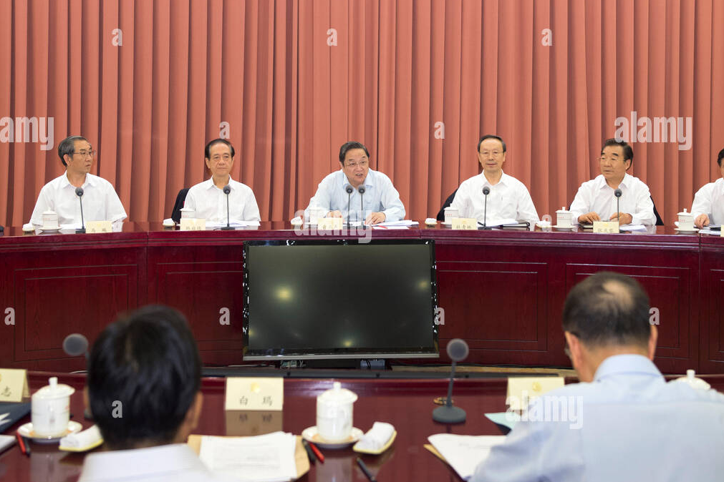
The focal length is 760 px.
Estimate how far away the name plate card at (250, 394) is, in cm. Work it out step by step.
Endpoints: (225, 394), (283, 394)
Real size ≈ 12.2 cm
Size in pixels = 283 - 225 = 58 px
Distance from the camera = focal length × real size / size in pixels = 760 × 12.2 / 58 = 159.9 cm
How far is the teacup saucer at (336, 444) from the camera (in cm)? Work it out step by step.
Endpoints: (301, 435), (361, 437)
Real size ≈ 10.8 cm
Size in pixels = √((361 - 301)² + (437 - 435)²) = 60 px
Distance from the camera = focal length × real size / size in pixels = 760 × 10.8 / 60 = 136.8 cm
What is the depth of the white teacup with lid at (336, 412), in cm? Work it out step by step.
Endpoints: (336, 382), (336, 441)
Real size ≈ 10.7 cm
Size in pixels = 441 - 382 = 59 px
Distance from the camera = focal length × real size / size in pixels = 760 × 10.7 / 59 = 137.8 cm
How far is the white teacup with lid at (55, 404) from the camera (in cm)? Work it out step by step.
Endpoints: (54, 376), (44, 438)
Real size ≈ 11.3 cm
Size in pixels = √((54 - 44)² + (438 - 376)²) = 63 px
Distance from the camera = focal length × real size / size in pixels = 760 × 11.3 / 63 = 136.3 cm
